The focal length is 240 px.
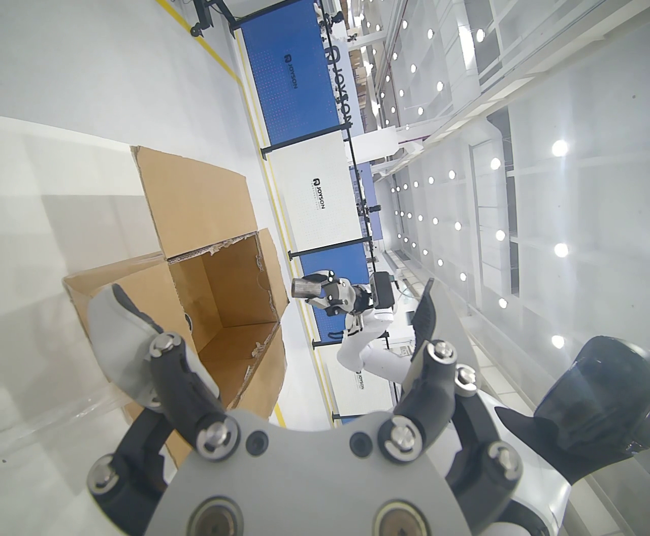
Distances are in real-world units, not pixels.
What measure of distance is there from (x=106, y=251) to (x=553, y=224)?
547.6 centimetres

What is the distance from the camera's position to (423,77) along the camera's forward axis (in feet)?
18.591

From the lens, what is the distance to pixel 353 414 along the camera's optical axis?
3854 millimetres

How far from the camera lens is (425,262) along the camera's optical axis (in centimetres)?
727.8

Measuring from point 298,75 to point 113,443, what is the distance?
3.559 meters

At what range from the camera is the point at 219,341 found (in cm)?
55.1

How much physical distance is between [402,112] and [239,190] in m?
8.111

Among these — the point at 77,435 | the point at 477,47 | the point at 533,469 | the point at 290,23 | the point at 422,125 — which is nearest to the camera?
the point at 77,435

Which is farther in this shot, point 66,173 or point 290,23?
point 290,23

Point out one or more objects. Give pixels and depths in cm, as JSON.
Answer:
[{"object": "box", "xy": [203, 244], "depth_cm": 32.7}]

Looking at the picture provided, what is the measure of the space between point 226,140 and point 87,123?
4.533 ft

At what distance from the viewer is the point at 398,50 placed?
6252 mm

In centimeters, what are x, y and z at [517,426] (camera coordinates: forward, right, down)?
(42.4, 38.7, 28.7)

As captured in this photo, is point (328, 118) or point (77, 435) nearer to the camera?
point (77, 435)

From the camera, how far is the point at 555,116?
3363mm

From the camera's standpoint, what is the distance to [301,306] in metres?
3.462

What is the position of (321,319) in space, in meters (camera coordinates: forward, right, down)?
(3.553, 0.157, 0.685)

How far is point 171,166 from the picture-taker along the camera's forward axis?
282 mm
